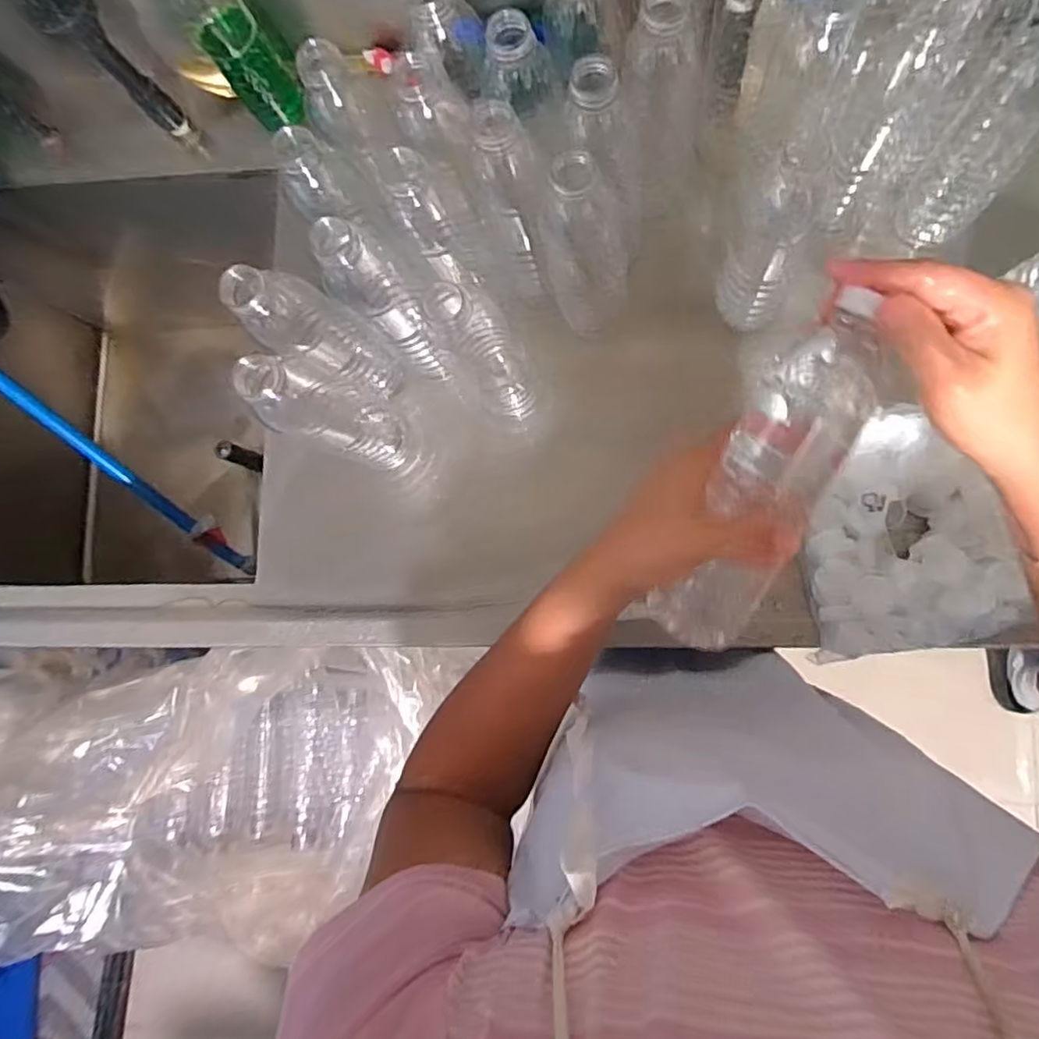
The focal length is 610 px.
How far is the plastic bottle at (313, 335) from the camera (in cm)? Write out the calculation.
Endpoints: (220, 277), (404, 383)
Physical span ≈ 17.3 cm
Span in pixels = √((404 − 220)² + (383 − 277)²) = 212 px
Depth = focal length × physical span / span in pixels = 610 × 17.3 / 212 = 49.8 cm
